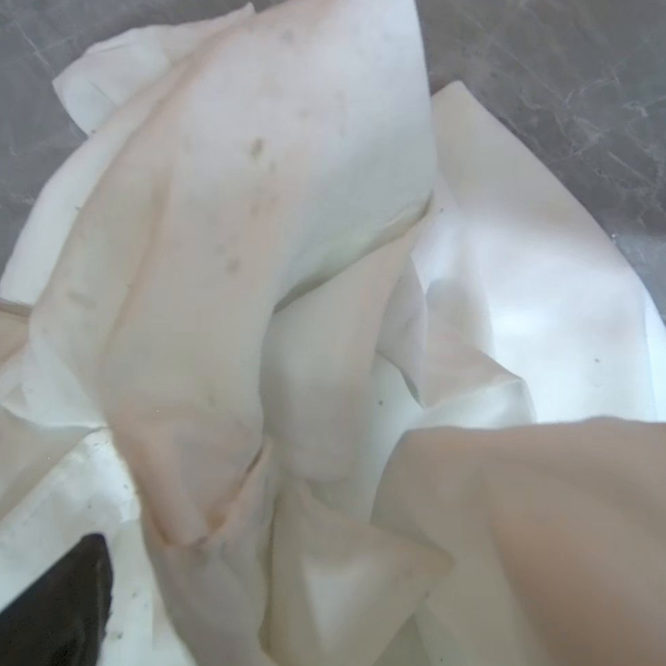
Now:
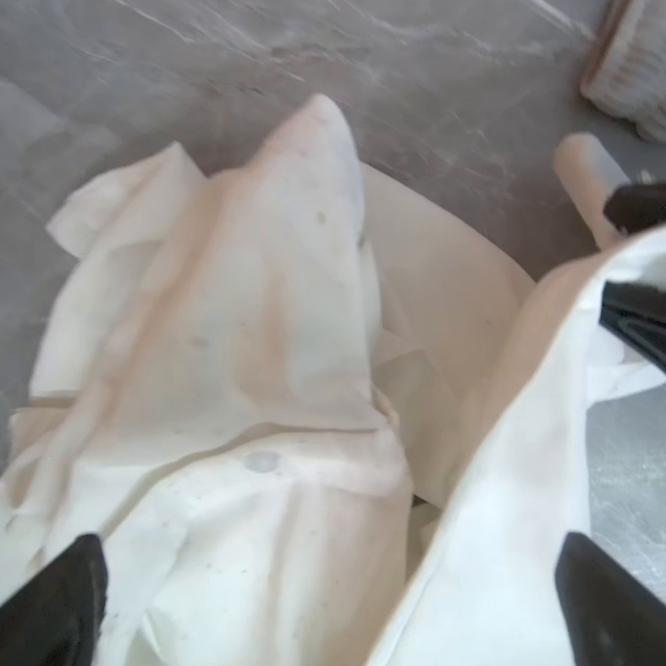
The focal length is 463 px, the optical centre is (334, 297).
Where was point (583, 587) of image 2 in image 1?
on the gripper
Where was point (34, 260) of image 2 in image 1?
[30, 121]
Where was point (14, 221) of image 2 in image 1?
[14, 63]
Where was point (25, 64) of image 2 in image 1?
out of view
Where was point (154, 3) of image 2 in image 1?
out of view
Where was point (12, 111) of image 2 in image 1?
out of view
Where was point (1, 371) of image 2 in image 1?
out of view
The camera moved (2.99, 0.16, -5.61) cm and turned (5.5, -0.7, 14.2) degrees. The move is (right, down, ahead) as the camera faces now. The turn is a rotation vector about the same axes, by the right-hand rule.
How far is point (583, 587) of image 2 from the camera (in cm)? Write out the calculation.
Match in image 1: it moves with the camera, so can't triangulate
Depth by eye ~ 8.7 cm
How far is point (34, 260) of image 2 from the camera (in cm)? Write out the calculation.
Match in image 1: (30, 121)
Lens distortion: small, but non-square pixels can throw off triangulation
Depth by eye ~ 27.4 cm
